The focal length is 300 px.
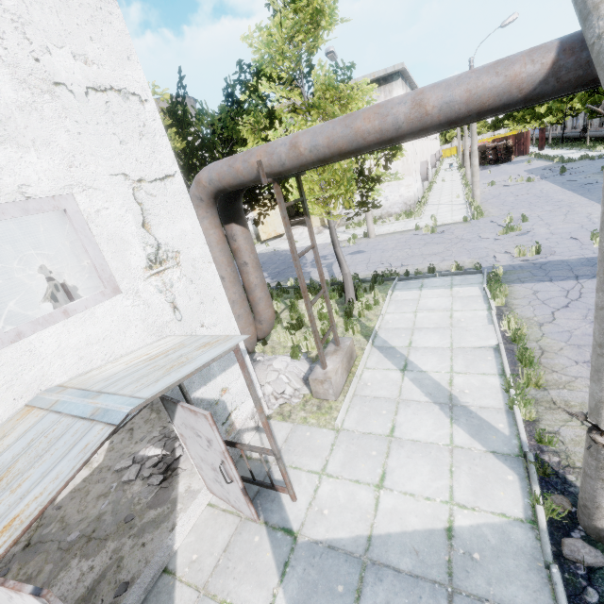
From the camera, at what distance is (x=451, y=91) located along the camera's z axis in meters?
3.78

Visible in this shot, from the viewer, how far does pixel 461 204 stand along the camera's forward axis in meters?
23.3

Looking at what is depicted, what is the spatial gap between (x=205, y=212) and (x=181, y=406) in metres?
3.86

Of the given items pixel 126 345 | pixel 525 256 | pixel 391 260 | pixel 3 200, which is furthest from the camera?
pixel 391 260

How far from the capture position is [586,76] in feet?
10.9

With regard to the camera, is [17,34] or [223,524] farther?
[223,524]

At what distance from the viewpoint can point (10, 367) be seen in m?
3.08

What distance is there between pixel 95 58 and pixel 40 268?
76.1ft

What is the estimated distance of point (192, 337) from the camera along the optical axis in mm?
4352

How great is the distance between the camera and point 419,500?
444 cm

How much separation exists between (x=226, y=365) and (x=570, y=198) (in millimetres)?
21381

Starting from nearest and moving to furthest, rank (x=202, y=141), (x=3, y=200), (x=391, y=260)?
(x=3, y=200), (x=202, y=141), (x=391, y=260)

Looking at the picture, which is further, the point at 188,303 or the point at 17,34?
the point at 188,303

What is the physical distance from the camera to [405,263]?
14.0 meters

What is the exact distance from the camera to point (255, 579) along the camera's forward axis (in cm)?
404

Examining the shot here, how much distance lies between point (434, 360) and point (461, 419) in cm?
190

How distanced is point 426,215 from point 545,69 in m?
20.8

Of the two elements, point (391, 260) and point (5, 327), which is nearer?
point (5, 327)

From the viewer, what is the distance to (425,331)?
8469mm

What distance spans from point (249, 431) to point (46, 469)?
4465mm

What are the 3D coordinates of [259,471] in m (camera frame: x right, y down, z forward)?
(-0.80, 3.14, 5.60)

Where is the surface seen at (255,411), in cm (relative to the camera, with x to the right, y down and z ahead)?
(-102, 237, 657)

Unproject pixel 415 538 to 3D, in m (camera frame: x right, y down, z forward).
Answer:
(1.51, 3.15, 4.02)
